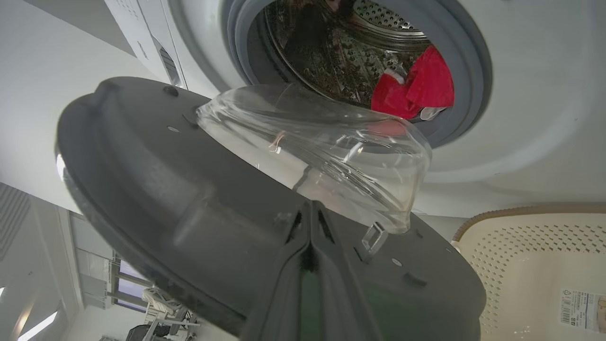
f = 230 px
farther from camera: the surface at (430, 99) or the surface at (197, 25)?
the surface at (430, 99)
please estimate depth for the surface at (440, 88)
13.0 inches
how about the surface at (437, 97), is it farther than 20 inches from the camera
(yes/no)
no
From the surface at (440, 88), how far is the surface at (197, 25)?
13.3 inches
Is the surface at (222, 47) more distant from the camera than 5.6 inches? (yes/no)
yes
Tell me the distance from the viewpoint to the surface at (242, 76).
13.5 inches
